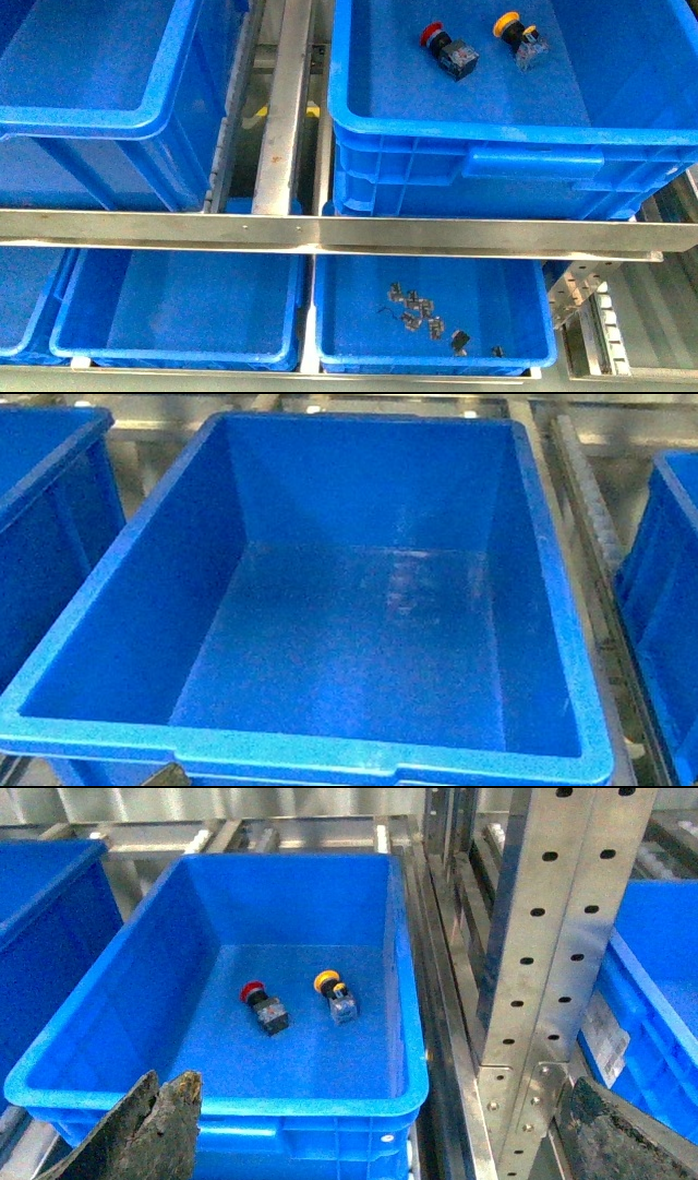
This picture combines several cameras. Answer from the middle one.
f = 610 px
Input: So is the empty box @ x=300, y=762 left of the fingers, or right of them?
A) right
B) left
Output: B) left
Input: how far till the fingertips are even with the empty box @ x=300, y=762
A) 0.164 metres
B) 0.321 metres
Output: A) 0.164 metres
